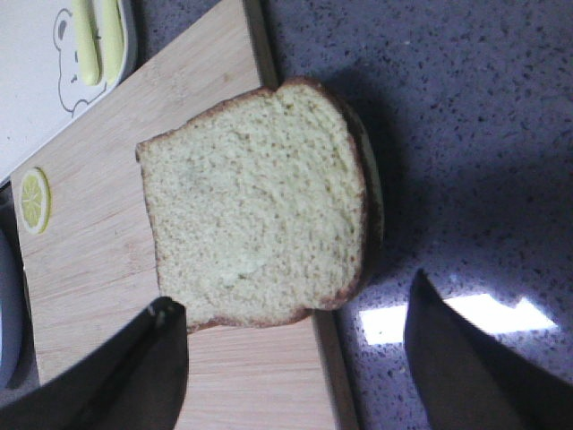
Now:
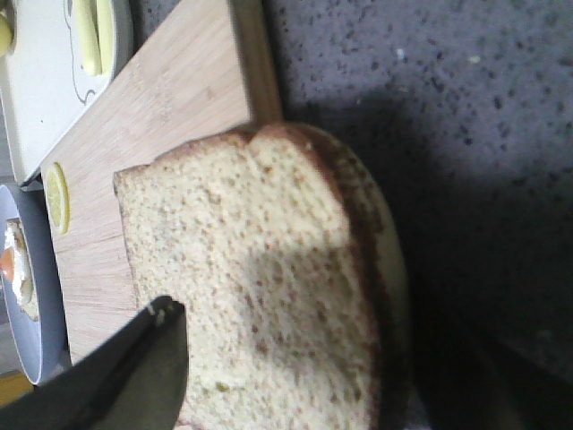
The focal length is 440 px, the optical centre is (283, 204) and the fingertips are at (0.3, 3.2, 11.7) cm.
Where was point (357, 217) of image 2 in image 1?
[350, 122]
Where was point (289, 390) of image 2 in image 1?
[305, 245]
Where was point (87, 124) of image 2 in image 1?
[84, 124]
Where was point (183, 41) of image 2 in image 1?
[203, 44]
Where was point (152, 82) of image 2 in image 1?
[168, 78]
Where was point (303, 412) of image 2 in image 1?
[315, 257]
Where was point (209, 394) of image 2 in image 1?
[233, 284]
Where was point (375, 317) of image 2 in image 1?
[363, 176]
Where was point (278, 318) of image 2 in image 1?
[296, 201]
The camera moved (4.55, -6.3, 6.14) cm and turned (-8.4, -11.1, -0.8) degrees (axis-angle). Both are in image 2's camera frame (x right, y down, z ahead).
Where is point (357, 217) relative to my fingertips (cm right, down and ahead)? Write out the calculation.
In image 1: (350, 122)
Lens distortion: small
Without the rotation = (350, 122) rotated by (8.4, 11.1, 0.8) degrees = (448, 48)
Parallax in y = 48 - 217 = -169 px
Pixels from centre = 48 - 204 = -156 px
Depth = (focal length · move down - pixels from centre · move ahead) / parallax = (440 · (-6.3) - (-156) · 6.14) / (-169) = (-2772 - (-957.84)) / (-169) = -1814.16 / (-169) = 10.7 cm
Right of the camera = (x - centre x) · depth / focal length = (357 - 283) · 10.7 / 440 = 1.8 cm
Down from the camera = (y - centre y) · depth / focal length = (217 - 204) · 10.7 / 440 = 0.3 cm
Offset = (right, down, depth) - fingertips = (1.8, 0.3, 10.7) - (0.3, 3.2, 11.7) = (1.5, -2.9, -1.0) cm
Would closing now pinch that exact spot? no
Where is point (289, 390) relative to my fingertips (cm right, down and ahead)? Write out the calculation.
In image 1: (305, 245)
Lens distortion: small
Without the rotation = (305, 245) rotated by (8.4, 11.1, 0.8) degrees = (392, 181)
Parallax in y = 181 - 390 = -209 px
Pixels from centre = 181 - 204 = -23 px
Depth = (focal length · move down - pixels from centre · move ahead) / parallax = (440 · (-6.3) - (-23) · 6.14) / (-209) = (-2772 - (-141.22)) / (-209) = -2630.78 / (-209) = 12.6 cm
Right of the camera = (x - centre x) · depth / focal length = (289 - 283) · 12.6 / 440 = 0.2 cm
Down from the camera = (y - centre y) · depth / focal length = (390 - 204) · 12.6 / 440 = 5.3 cm
Offset = (right, down, depth) - fingertips = (0.2, 5.3, 12.6) - (0.3, 3.2, 11.7) = (-0.1, 2.1, 0.9) cm
Would closing now pinch that exact spot? no
